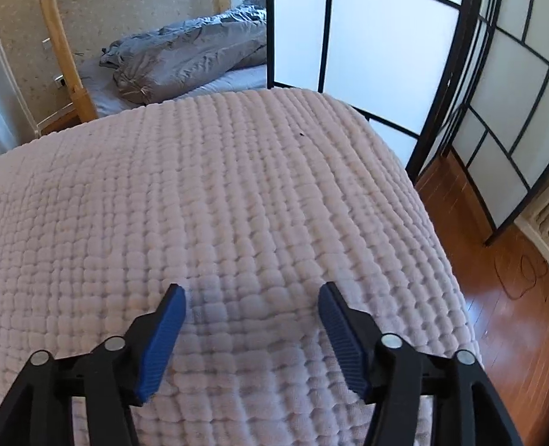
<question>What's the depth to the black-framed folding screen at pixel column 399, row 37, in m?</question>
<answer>Depth: 0.675 m.</answer>
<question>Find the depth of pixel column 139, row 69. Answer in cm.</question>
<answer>The depth is 102.5 cm.</answer>
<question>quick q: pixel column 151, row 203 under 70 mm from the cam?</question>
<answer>no</answer>
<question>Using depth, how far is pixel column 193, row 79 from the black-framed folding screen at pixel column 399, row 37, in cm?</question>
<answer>Somewhere around 82.3 cm.</answer>
